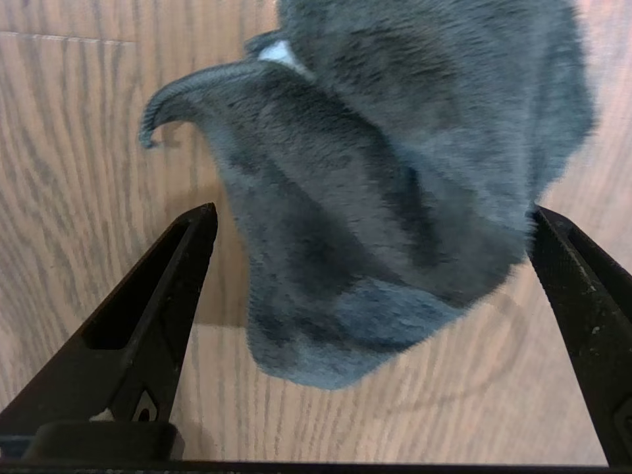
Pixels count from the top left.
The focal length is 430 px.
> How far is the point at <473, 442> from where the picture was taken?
9.5 inches
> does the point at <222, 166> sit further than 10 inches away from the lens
no
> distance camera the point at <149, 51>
6.1 inches
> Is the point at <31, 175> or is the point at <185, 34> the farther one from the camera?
the point at <31, 175>
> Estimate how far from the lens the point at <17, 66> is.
6.2 inches
